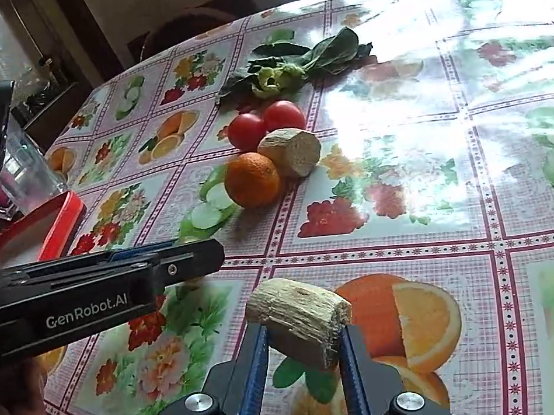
the orange fruit near column 254, row 183 real width:
4 cm.
camera range to the orange fruit near column 254, row 183:
22 cm.
